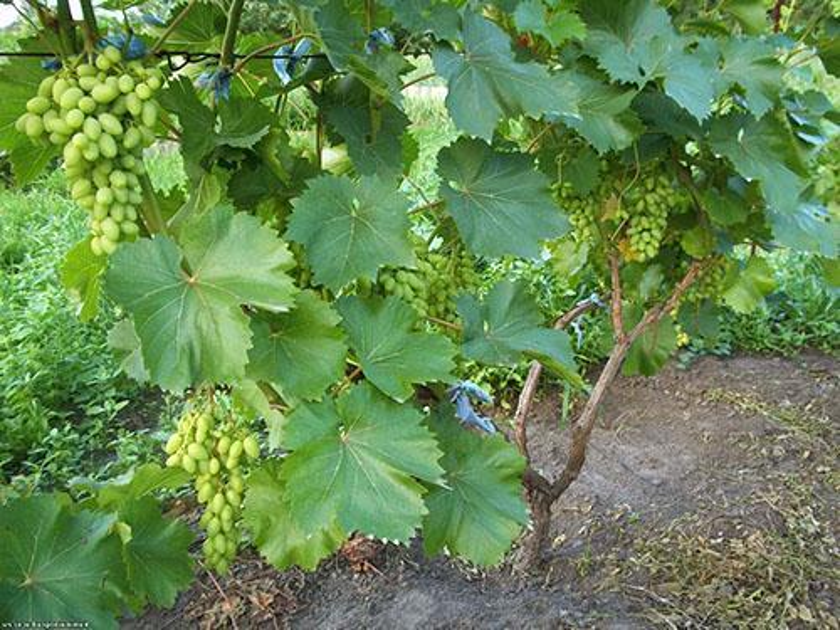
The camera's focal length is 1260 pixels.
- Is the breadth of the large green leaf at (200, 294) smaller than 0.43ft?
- Nope.
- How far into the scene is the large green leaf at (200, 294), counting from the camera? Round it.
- Approx. 4ft.
